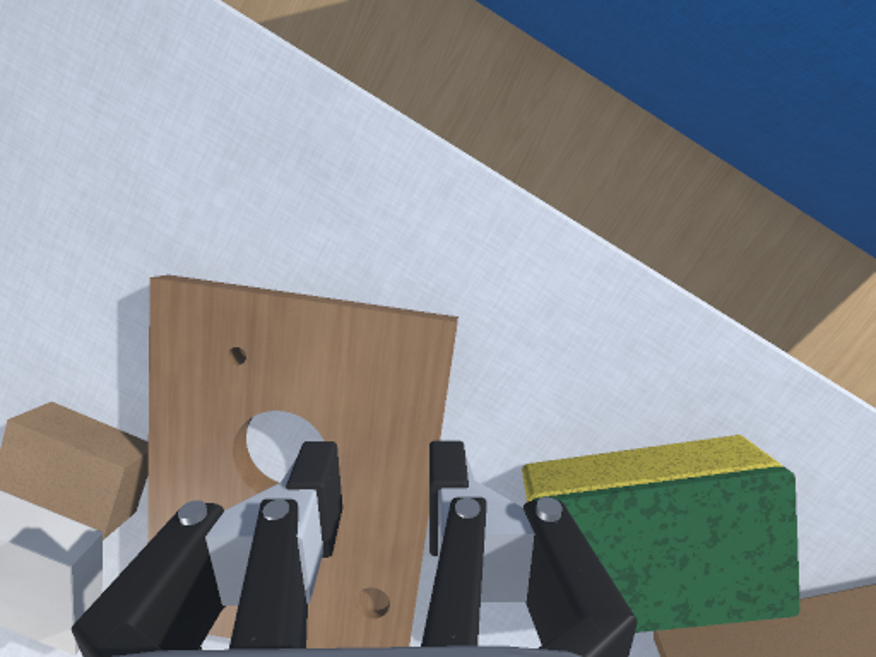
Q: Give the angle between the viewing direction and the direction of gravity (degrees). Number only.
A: 12
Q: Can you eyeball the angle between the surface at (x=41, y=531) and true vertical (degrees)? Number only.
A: 17
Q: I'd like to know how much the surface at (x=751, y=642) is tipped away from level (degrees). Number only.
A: 60
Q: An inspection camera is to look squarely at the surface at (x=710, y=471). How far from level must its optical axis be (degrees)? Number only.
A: 1
